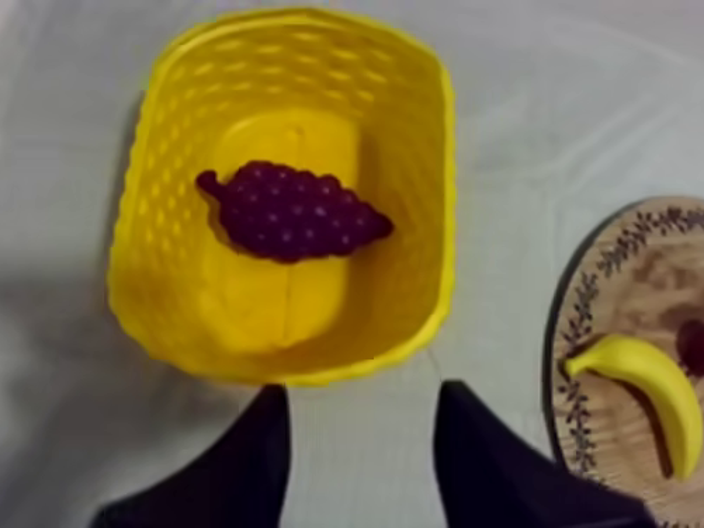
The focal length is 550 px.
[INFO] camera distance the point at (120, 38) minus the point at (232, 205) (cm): 6.3
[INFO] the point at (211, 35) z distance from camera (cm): 31.2
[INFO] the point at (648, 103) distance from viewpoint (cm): 46.3
